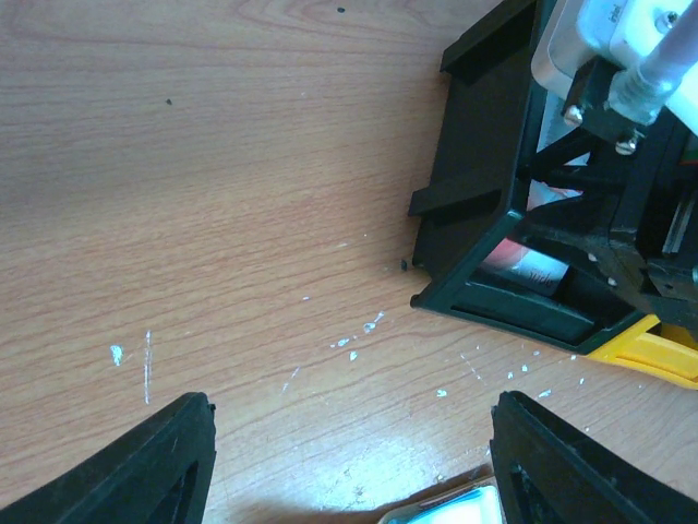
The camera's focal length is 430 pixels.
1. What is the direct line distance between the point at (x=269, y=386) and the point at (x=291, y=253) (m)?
0.063
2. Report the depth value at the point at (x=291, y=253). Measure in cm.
20.6
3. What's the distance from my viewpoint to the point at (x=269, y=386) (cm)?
19.8
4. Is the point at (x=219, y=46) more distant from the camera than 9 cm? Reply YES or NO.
YES
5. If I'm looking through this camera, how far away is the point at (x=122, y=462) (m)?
0.063
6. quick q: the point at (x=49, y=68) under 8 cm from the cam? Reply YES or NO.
NO
